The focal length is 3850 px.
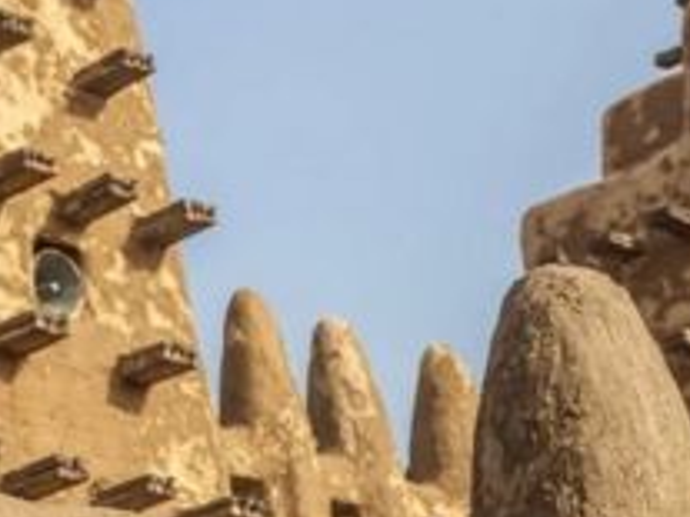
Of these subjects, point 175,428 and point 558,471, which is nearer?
point 558,471

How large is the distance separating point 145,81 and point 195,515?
4.33 meters

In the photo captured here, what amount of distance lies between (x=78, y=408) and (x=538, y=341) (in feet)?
36.1

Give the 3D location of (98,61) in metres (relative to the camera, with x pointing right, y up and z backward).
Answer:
(-1.62, 1.29, -25.27)

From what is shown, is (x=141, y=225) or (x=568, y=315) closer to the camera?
(x=568, y=315)

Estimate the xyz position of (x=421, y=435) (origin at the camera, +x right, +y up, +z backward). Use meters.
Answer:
(0.61, -1.41, -30.87)

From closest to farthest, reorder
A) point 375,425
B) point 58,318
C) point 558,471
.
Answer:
point 558,471 → point 58,318 → point 375,425

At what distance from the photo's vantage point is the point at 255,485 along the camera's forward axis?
26781 mm

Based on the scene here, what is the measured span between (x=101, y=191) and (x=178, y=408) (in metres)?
1.48

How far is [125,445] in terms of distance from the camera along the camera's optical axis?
23993 mm

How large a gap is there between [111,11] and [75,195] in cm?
205

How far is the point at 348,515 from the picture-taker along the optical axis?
28043 millimetres

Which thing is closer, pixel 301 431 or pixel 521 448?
pixel 521 448

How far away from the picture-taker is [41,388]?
77.5ft

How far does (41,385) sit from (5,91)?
7.30 feet

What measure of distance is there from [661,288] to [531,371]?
18.7 meters

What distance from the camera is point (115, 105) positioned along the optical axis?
84.6 feet

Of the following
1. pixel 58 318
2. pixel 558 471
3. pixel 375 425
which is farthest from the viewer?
pixel 375 425

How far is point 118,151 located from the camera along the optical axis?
25.6 metres

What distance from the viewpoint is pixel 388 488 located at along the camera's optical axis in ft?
94.4

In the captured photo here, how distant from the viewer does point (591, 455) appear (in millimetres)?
12863

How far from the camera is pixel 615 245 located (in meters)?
31.3

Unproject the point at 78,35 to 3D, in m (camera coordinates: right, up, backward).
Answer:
(-1.79, 1.50, -25.74)
